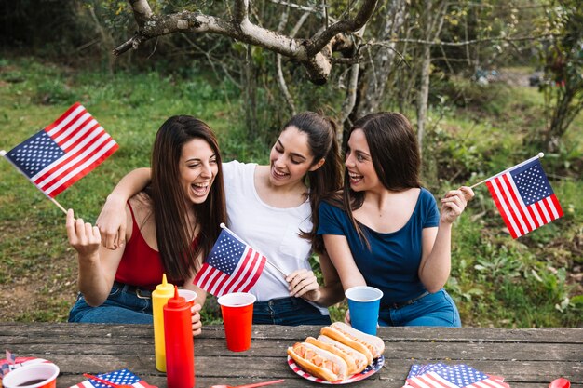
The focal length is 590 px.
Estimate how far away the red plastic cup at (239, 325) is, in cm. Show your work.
Endpoints: (234, 292), (246, 350)
Physical span ~ 20.7 cm
Span in the image = sqrt((246 - 234)**2 + (350 - 292)**2) = 59 px
Distance = focal length * physical span / span in the image = 590 * 20.7 / 59 = 207.0 cm
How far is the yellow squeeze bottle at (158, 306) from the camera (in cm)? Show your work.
Endpoints: (165, 274), (155, 365)
Physical span ~ 29.2 cm
Span in the image = sqrt((165 - 155)**2 + (365 - 274)**2) = 92 px
Distance = focal length * physical span / span in the image = 590 * 29.2 / 92 = 187.3 cm
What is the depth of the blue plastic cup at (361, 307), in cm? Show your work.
Endpoints: (363, 285), (363, 333)
Physical span ~ 17.3 cm
Span in the image = 333 - 285 = 48 px
Distance = focal length * physical span / span in the image = 590 * 17.3 / 48 = 212.6 cm
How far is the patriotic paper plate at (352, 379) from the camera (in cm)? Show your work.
Endpoints: (287, 363), (384, 364)
Physical span ~ 31.7 cm
Span in the image = sqrt((384 - 287)**2 + (364 - 363)**2) = 97 px
Distance = focal length * physical span / span in the image = 590 * 31.7 / 97 = 192.8 cm
